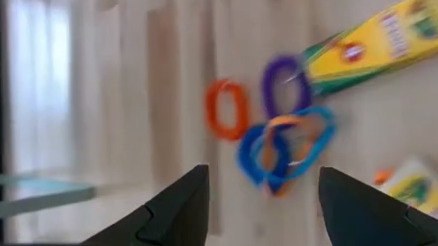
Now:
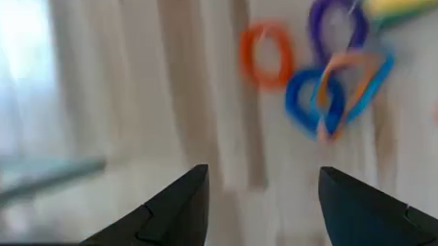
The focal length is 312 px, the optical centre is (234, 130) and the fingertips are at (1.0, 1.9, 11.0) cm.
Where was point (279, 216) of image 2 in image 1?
out of view
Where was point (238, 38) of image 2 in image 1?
[205, 92]
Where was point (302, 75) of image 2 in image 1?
[254, 130]
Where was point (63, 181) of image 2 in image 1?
[62, 204]
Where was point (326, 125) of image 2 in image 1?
[272, 180]
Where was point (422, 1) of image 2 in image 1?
[355, 73]
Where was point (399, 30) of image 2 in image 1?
[340, 97]
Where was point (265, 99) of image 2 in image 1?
[223, 150]
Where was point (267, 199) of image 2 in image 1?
[221, 245]
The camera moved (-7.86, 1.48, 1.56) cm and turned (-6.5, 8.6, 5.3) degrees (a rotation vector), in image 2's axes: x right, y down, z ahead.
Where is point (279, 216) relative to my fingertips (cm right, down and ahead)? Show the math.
Same point in image 1: out of view, so can't triangulate
Depth by eye ≈ 27.8 cm
Right of the camera = (x - centre x) × depth / focal length = (279 - 234) × 27.8 / 312 = 4.0 cm
Down from the camera = (y - centre y) × depth / focal length = (216 - 130) × 27.8 / 312 = 7.7 cm
From the fingertips = (right, down, depth) - fingertips = (4.0, 7.7, 27.8) - (1.0, 1.9, 11.0) = (3.0, 5.8, 16.8) cm
Between the fingers? no
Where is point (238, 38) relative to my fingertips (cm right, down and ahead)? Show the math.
Same point in image 1: (205, 92)
Lens distortion: small
With the camera's turn undone = (205, 92) rotated by (6.5, -8.6, -5.3) degrees = (150, 59)
Disparity in x = 150 - 238 = -88 px
Pixels from centre = 150 - 234 = -84 px
Depth = (focal length × move right - pixels from centre × move ahead) / disparity = (312 × (-7.86) - (-84) × 1.56) / (-88) = (-2452.32 - (-131.04)) / (-88) = -2321.28 / (-88) = 26.4 cm
Right of the camera = (x - centre x) × depth / focal length = (238 - 234) × 26.4 / 312 = 0.3 cm
Down from the camera = (y - centre y) × depth / focal length = (38 - 130) × 26.4 / 312 = -7.8 cm
From the fingertips = (right, down, depth) - fingertips = (0.3, -7.8, 26.4) - (1.0, 1.9, 11.0) = (-0.7, -9.7, 15.4) cm
Between the fingers? no
